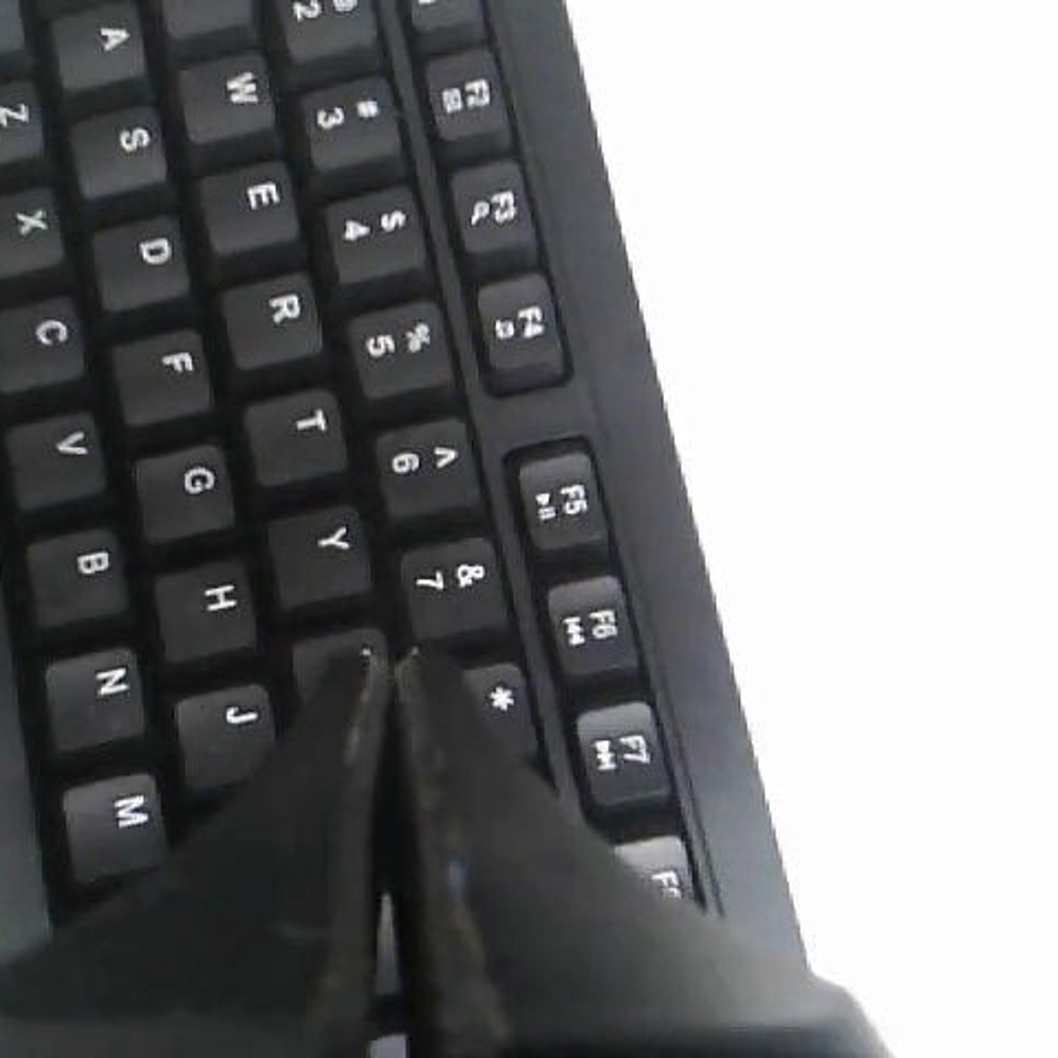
Looking at the picture, what's the actual width of the key near (95, 699)?
1.4 cm
Find the depth of the key near (95, 699).
1: 8.0 cm
2: 16.5 cm
3: 11.5 cm
4: 5.5 cm
2
The keyboard — depth?
1: 17.2 cm
2: 9.8 cm
3: 3.2 cm
4: 5.6 cm
1
